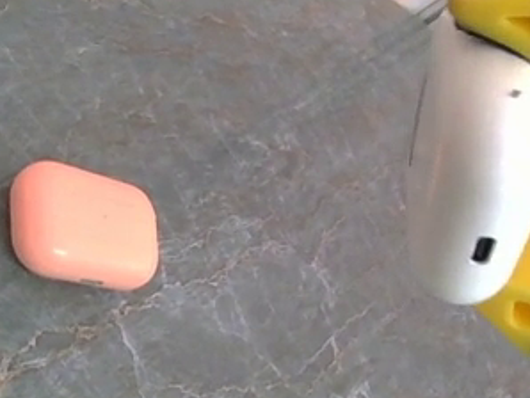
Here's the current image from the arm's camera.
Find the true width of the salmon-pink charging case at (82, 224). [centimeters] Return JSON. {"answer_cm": 5.7}
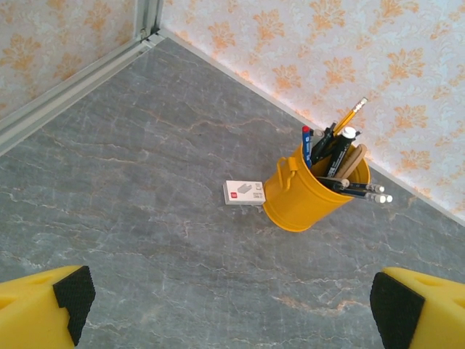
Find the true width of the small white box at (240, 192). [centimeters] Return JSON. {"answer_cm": 3.3}
